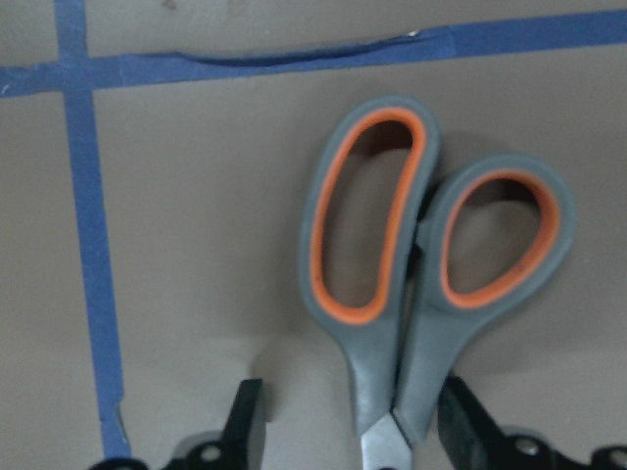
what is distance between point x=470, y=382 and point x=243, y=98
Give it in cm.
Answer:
11.7 cm.
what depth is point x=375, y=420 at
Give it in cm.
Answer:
14.2 cm.
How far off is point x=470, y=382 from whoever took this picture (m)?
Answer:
0.148 m.
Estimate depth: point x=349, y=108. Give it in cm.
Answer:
14.1 cm.
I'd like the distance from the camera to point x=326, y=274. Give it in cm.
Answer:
14.7 cm.
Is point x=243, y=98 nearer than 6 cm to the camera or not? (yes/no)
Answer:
No.
